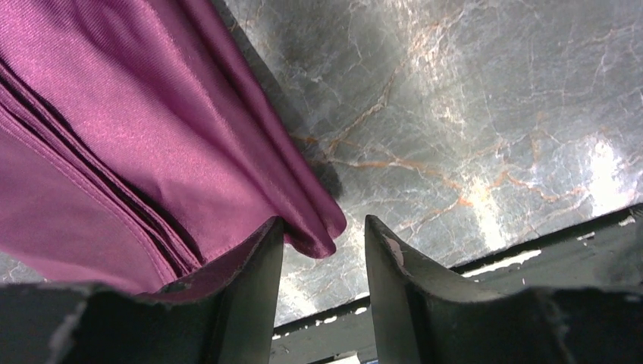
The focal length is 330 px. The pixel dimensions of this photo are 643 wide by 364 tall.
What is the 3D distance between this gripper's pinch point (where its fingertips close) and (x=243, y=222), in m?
0.039

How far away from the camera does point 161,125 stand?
0.432ft

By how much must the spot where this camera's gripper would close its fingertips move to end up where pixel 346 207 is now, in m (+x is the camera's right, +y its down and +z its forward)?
(0.011, -0.007, 0.011)

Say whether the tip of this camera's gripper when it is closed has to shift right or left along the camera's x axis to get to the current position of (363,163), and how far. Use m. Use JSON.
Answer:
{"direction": "right", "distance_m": 0.018}

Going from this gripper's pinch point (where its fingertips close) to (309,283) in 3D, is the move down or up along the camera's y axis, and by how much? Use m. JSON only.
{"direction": "down", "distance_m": 0.040}

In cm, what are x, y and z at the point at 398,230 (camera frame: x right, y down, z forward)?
(3.7, 2.5, 16.9)

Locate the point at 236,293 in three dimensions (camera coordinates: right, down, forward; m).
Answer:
(-0.019, 0.024, 0.070)

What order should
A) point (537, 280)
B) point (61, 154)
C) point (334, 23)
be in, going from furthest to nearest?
1. point (537, 280)
2. point (61, 154)
3. point (334, 23)

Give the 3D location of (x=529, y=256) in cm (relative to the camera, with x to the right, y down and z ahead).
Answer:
(11.2, 4.1, 18.0)

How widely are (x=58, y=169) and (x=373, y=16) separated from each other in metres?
0.147

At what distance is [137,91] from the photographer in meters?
0.125

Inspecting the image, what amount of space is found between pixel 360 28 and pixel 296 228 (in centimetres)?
8.6

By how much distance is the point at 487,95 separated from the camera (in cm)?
13.1

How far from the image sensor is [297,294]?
0.197 m

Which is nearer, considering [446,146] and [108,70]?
[108,70]

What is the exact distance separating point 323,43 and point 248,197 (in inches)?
2.84

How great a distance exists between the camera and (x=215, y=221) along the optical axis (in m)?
0.159

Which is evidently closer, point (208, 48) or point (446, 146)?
point (208, 48)

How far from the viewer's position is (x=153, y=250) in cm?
16.2

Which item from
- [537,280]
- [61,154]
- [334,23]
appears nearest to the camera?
[334,23]

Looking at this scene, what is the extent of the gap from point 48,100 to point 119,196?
46mm

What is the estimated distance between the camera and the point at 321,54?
4.80 inches

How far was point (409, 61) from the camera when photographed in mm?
123

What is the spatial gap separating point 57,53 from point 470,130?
16.2 centimetres

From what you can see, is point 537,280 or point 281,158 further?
point 537,280

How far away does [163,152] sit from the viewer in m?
0.138

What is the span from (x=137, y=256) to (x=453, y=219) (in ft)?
0.535
